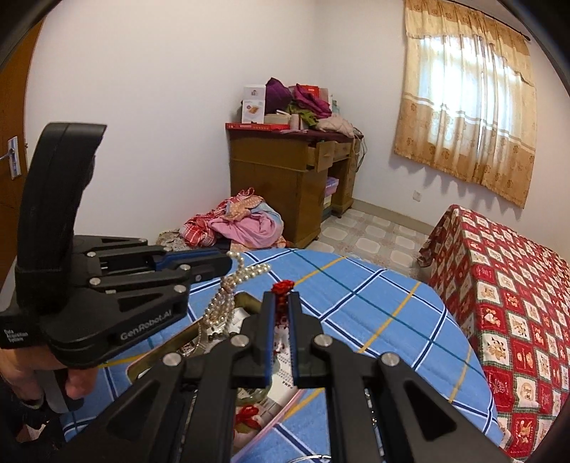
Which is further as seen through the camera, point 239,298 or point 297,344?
point 239,298

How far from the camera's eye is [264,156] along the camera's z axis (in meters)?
1.219

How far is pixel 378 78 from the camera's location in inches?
56.50

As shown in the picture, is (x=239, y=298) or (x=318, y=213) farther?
(x=318, y=213)

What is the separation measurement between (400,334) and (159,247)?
325mm

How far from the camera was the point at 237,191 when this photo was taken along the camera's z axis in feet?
4.817

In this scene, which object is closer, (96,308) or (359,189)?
(96,308)

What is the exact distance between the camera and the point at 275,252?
17.19 inches

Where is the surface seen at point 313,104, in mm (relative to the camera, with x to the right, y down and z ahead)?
(250, -976, 1299)

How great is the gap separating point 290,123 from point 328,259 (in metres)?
1.083

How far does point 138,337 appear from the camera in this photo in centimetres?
8.2

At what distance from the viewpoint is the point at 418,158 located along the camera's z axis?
1.554 m

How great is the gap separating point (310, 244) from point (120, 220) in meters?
1.262

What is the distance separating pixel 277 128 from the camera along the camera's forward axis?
1097 millimetres

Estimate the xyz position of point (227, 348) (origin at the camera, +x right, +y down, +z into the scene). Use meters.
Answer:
(-0.019, 0.039, 0.072)

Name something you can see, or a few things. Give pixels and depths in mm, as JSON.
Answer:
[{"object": "red tasselled charm", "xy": [283, 286], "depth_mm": 122}]

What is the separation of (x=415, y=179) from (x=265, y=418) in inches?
85.29

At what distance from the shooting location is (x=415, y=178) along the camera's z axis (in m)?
1.706
